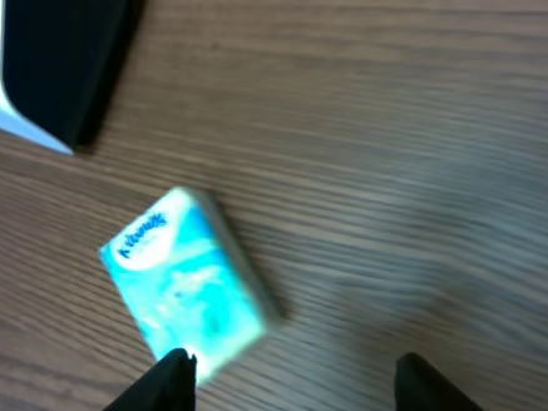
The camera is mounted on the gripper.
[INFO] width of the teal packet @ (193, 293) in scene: 5.3 centimetres
